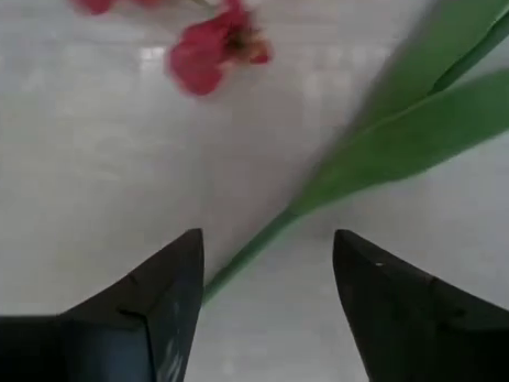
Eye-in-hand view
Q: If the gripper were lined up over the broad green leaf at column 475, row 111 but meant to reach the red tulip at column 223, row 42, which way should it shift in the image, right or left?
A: left
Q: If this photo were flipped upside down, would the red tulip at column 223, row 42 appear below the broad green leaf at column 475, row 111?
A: yes
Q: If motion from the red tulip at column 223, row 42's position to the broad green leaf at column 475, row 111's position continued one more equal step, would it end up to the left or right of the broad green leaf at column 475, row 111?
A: right
